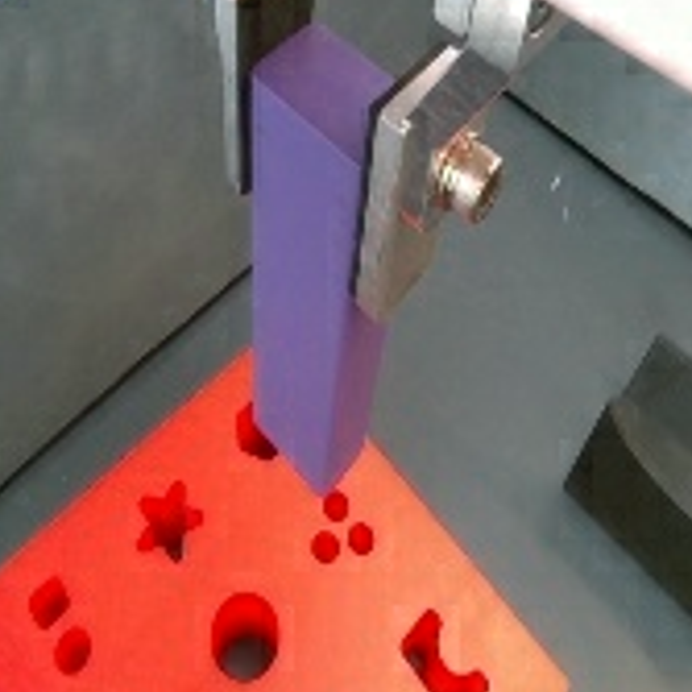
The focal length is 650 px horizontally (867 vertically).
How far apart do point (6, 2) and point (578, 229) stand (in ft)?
1.483

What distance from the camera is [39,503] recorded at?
401mm

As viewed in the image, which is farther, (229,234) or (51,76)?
(229,234)

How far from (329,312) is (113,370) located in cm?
32.7

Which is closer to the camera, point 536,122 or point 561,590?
point 561,590

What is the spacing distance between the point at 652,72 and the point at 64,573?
52.8 cm

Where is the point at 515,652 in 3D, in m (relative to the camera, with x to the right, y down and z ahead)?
(0.085, 0.117, 0.338)

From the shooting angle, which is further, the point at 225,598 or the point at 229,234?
the point at 229,234

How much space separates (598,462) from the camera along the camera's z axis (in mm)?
411

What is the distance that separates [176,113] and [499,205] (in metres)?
0.277

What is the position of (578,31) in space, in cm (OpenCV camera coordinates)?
(19.9, -20.5, 58.1)

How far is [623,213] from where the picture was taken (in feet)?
1.889

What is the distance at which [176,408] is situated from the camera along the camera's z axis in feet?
1.456

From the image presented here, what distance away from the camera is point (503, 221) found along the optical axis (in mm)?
559

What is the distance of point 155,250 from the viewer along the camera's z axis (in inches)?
17.85

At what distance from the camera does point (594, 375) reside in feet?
1.612

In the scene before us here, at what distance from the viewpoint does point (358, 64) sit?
0.140 metres

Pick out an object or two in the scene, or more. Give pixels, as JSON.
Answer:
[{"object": "flat red board", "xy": [221, 660]}]
